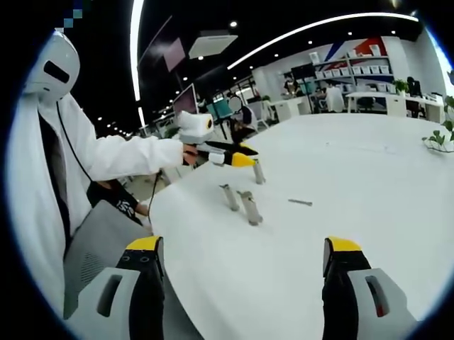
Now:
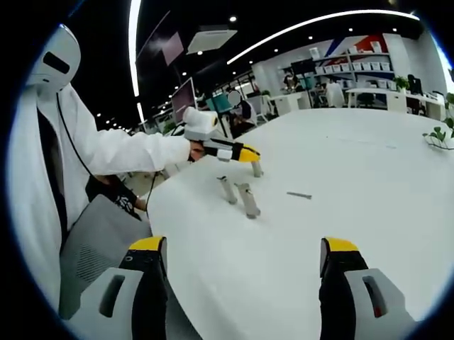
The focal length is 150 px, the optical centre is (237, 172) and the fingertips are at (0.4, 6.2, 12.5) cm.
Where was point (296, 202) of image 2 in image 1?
[297, 209]
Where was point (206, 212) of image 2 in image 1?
[208, 218]
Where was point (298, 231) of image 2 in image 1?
[299, 238]
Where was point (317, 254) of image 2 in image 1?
[320, 255]
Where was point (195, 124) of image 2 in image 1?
[188, 127]
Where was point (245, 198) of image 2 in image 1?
[248, 206]
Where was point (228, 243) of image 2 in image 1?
[230, 249]
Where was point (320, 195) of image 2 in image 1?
[321, 201]
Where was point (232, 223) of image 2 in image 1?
[233, 230]
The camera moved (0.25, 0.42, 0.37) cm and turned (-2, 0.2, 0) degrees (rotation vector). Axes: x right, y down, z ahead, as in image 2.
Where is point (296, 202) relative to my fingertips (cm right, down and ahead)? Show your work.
Match in image 1: (297, 209)
Lens distortion: small
With the camera's turn undone = (297, 209) rotated by (2, -0.2, 0) degrees = (296, 203)
Shift in y = 203 - 202 = 1 px, too small to triangulate
Depth by eye ≈ 25.6 cm
Right of the camera ≈ 10.9 cm
Down from the camera ≈ 5.5 cm
Offset = (right, down, depth) - fingertips = (10.9, 5.5, 25.6) - (0.4, 6.2, 12.5) = (10.5, -0.7, 13.1) cm
Would closing now pinch that exact spot? no
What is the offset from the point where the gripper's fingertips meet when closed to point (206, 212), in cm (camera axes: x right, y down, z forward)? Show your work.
Match in image 1: (208, 218)
Lens distortion: small
With the camera's turn undone = (208, 218) rotated by (2, -0.2, 0) degrees = (208, 212)
Shift in x = 208 - 206 = 2 px, too small to triangulate
Depth by eye ≈ 32.3 cm
Right of the camera ≈ -6.8 cm
Down from the camera ≈ 8.8 cm
Offset = (right, down, depth) - fingertips = (-6.8, 8.8, 32.3) - (0.4, 6.2, 12.5) = (-7.2, 2.6, 19.8) cm
Would closing now pinch that exact spot? no
